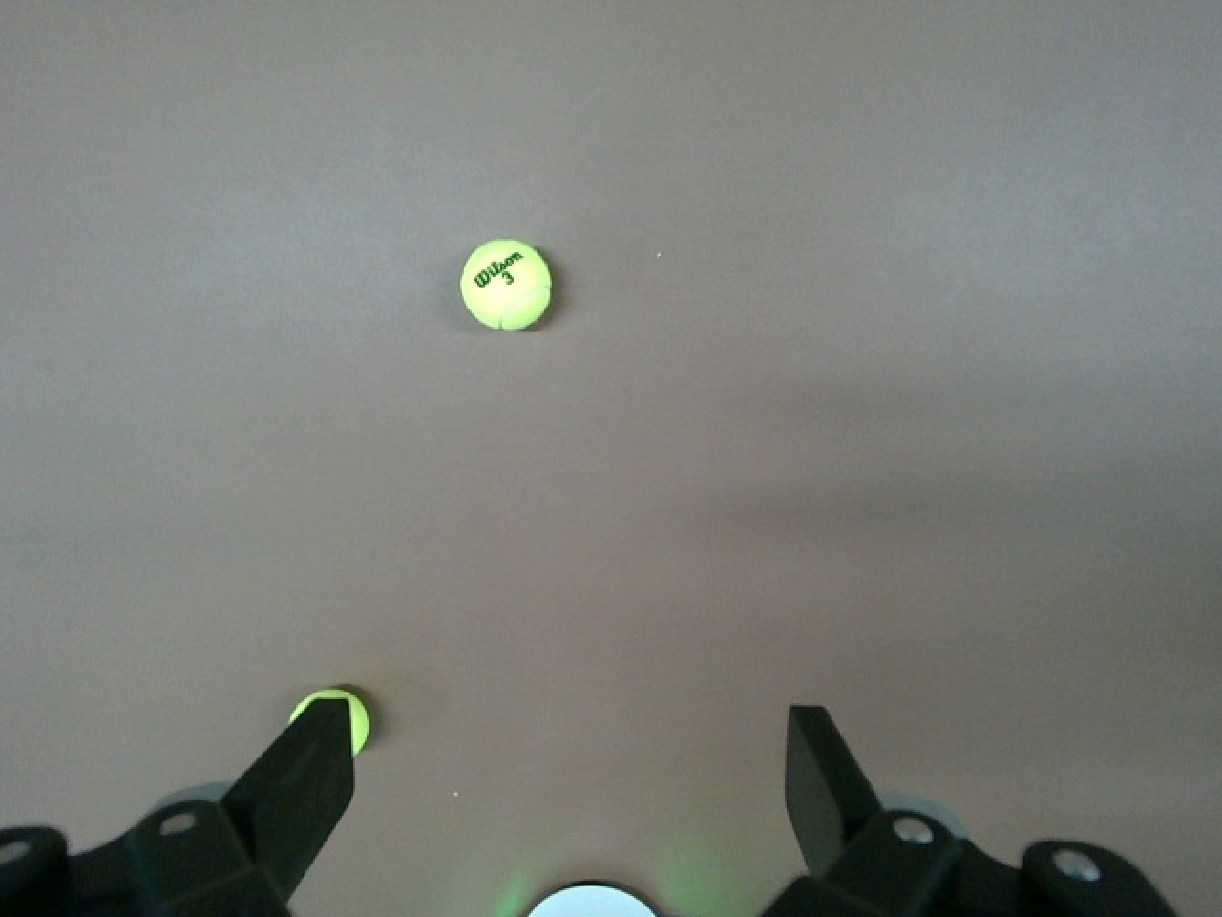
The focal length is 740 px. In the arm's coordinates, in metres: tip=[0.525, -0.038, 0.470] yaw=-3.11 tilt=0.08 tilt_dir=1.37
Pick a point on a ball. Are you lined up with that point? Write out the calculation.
Ball: pixel (506, 277)
Going straight down, the gripper lands at: (615, 446)
Gap right in the picture ≈ -0.076 m
Gap up in the picture ≈ 0.136 m
Picture right, in the arm's axes = (cos(yaw), sin(yaw)) = (cos(-3.11), sin(-3.11)) = (-1.000, -0.032)
Picture up, in the arm's axes = (-sin(yaw), cos(yaw)) = (0.032, -1.000)
Move = gap right × picture right + gap up × picture up = -0.076 × (-1.000, -0.032) + 0.136 × (0.032, -1.000) = (0.080, -0.134) m
Target = tip + move = (0.525, -0.038) + (0.080, -0.134) = (0.605, -0.172) m
Length of the move = √(0.080² + (-0.134)²) = 0.156 m
Lined up (within 0.02 m)? 0.156 ≥ 0.02, so no
